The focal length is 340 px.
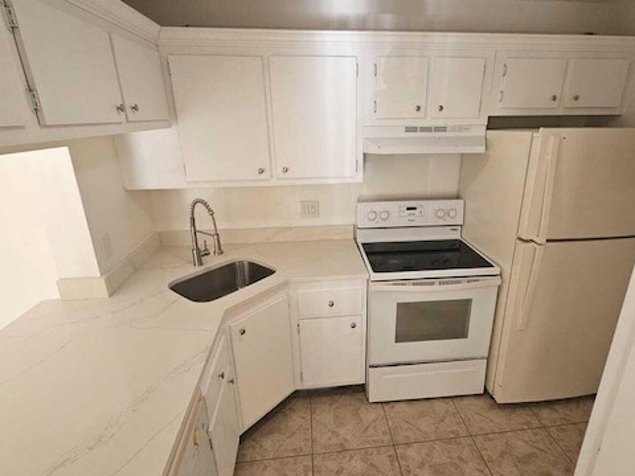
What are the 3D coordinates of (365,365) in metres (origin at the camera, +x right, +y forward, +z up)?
(0.31, 2.11, -0.79)

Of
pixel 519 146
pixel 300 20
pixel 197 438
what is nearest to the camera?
pixel 197 438

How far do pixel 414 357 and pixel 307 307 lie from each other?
2.37ft

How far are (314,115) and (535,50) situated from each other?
4.20ft

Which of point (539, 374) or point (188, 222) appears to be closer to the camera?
point (539, 374)

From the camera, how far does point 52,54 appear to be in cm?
103

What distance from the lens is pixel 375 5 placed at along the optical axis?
2025 millimetres

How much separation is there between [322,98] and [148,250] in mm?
1377

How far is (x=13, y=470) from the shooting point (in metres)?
0.88

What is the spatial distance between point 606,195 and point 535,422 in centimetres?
137

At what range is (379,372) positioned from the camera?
2.06 m

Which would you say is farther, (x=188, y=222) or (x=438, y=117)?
(x=188, y=222)

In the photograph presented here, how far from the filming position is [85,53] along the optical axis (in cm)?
119

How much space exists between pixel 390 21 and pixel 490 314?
1.85m

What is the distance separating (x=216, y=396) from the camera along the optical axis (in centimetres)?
142

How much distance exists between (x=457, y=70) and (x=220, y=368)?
1910mm

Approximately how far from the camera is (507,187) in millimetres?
1765

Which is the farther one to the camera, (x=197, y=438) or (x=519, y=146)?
(x=519, y=146)

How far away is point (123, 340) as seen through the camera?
54.1 inches

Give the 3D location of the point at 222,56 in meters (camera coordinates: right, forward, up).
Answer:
(-0.47, 1.79, 0.92)

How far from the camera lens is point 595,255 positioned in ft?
5.50

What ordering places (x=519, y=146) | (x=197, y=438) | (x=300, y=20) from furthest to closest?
(x=300, y=20), (x=519, y=146), (x=197, y=438)

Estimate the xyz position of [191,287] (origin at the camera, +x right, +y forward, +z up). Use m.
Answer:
(-0.70, 2.01, -0.28)
